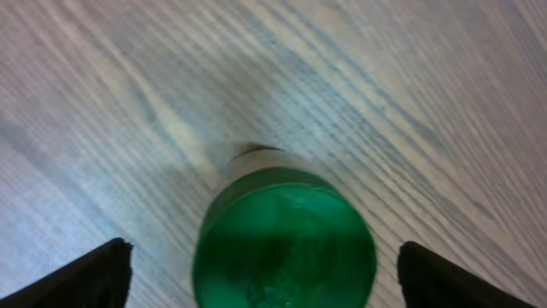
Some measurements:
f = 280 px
the green lid at 285,256 offset from gripper (L/R)	Right: 0.5cm
